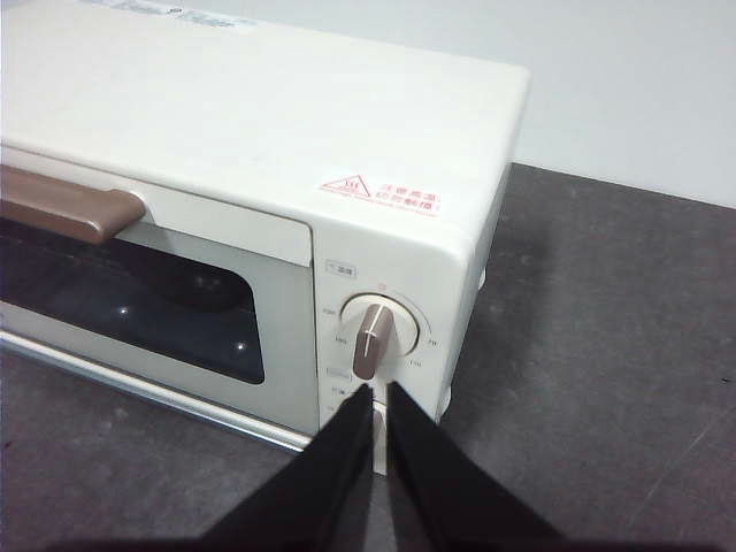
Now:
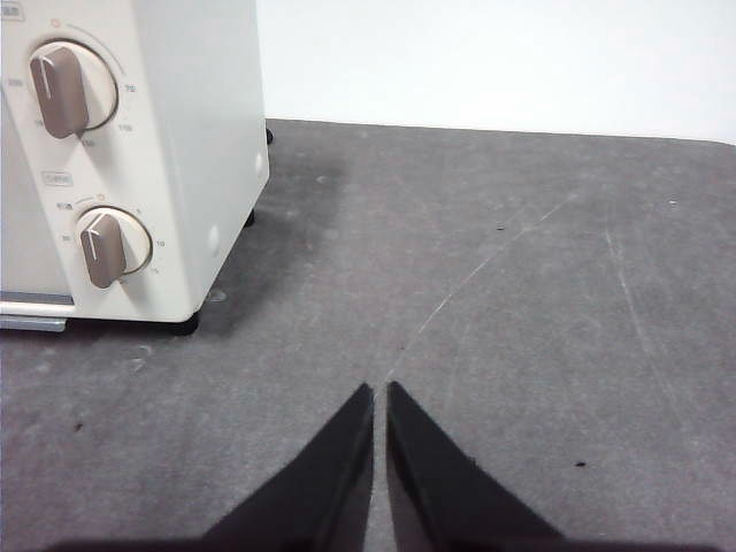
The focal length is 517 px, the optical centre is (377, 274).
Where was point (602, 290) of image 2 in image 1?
out of view
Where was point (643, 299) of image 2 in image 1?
out of view
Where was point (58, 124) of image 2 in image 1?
[365, 372]
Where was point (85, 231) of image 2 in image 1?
hidden
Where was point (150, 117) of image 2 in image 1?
[442, 364]
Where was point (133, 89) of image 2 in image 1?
[435, 343]
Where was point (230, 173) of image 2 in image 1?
[467, 322]
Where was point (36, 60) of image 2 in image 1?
[365, 334]
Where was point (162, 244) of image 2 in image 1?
hidden
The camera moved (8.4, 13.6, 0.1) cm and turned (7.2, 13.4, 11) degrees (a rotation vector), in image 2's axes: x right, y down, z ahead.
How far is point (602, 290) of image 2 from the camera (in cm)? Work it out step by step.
Match in image 1: out of view, so can't triangulate
Depth by eye ≈ 38.8 cm
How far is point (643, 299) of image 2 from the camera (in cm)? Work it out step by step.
Match in image 1: out of view, so can't triangulate
Depth by eye ≈ 38.0 cm
